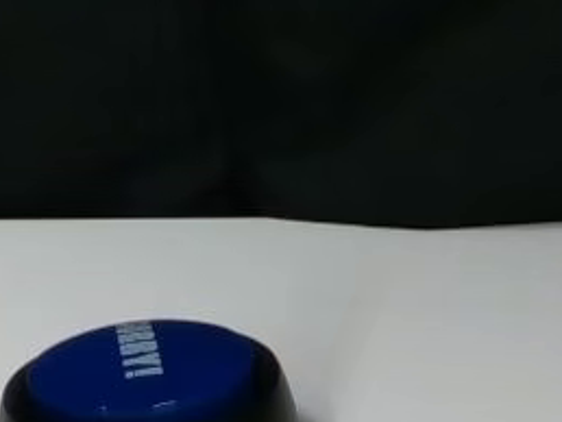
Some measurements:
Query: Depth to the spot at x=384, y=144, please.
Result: It's about 58cm away.
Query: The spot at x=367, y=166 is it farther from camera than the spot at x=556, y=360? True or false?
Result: true
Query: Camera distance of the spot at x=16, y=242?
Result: It's roughly 61cm from the lens.
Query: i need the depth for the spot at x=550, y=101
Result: About 55cm from the camera.
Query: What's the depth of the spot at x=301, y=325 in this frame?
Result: About 49cm from the camera.
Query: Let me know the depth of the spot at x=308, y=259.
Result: I'd estimate 56cm.
